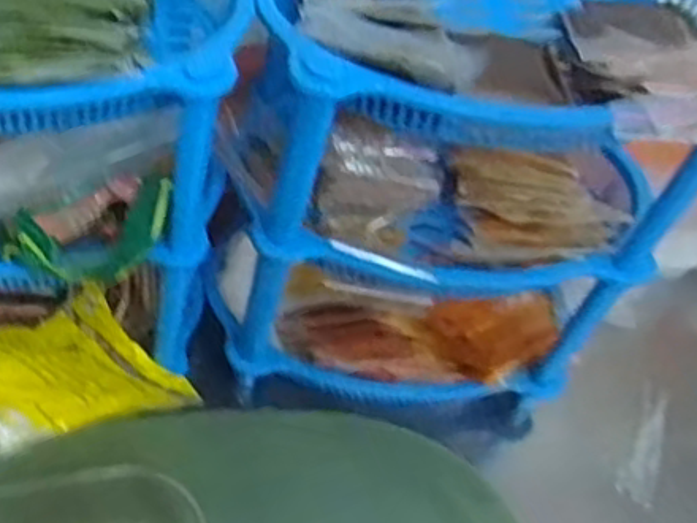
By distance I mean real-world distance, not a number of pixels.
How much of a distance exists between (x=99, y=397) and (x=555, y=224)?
330 mm

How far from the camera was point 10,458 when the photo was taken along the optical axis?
48.8 cm

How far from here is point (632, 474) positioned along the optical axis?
2.545 feet

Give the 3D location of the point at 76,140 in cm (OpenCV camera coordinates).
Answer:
(-16.0, -7.2, 51.5)

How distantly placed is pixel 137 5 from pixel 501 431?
47.9 centimetres

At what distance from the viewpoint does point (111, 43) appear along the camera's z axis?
0.47m

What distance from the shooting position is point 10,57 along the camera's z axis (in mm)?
447

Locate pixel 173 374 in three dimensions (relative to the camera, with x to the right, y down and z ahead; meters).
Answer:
(-0.131, 0.086, 0.670)

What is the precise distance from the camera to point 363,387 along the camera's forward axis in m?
0.73

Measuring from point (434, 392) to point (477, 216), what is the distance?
0.14 meters

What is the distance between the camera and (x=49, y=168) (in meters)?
0.52

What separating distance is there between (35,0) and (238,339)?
32.8 centimetres

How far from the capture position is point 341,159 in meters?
0.65

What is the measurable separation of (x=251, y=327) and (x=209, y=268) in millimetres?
80

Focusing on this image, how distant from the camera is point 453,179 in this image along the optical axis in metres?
0.70

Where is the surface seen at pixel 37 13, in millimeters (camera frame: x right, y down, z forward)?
(-168, -137, 469)

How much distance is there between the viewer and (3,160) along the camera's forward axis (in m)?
0.51
